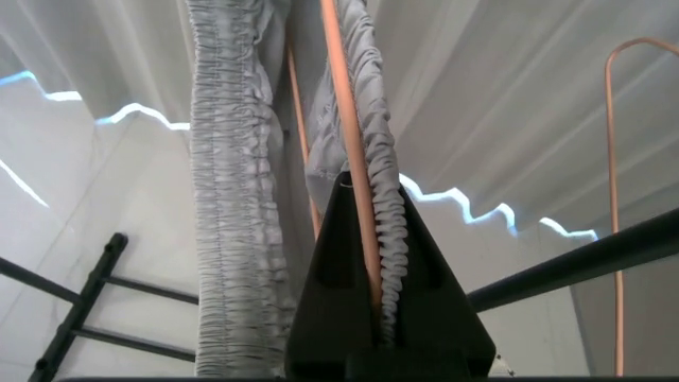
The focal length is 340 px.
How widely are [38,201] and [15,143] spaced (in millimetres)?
239

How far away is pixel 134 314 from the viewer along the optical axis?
0.945m

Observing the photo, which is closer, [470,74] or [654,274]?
[470,74]

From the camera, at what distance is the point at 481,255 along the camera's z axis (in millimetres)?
1274

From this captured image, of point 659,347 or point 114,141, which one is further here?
point 114,141

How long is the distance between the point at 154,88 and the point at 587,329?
168.7cm

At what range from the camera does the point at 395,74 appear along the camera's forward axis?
2.849ft

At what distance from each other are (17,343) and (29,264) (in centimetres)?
20.8

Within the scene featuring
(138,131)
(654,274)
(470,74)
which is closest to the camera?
(470,74)

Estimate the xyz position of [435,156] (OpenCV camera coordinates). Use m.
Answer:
(0.317, -0.113, 1.113)

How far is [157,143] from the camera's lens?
3.953ft

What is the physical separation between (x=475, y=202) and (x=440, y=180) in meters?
0.182

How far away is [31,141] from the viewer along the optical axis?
111.6 centimetres

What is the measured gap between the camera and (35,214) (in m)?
1.016

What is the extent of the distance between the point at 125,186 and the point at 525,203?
1.362 meters

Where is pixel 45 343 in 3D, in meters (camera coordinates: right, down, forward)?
(-0.757, 0.393, 0.876)

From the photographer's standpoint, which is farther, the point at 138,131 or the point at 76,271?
the point at 138,131

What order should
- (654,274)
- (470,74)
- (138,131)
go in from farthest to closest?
(138,131) > (654,274) > (470,74)

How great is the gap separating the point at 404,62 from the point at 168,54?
0.668 meters

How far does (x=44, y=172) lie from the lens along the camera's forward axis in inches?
42.46

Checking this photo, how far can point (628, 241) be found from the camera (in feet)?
0.644

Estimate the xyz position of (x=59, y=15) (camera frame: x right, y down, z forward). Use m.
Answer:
(-0.735, -0.466, 0.896)

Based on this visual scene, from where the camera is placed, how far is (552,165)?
1008mm
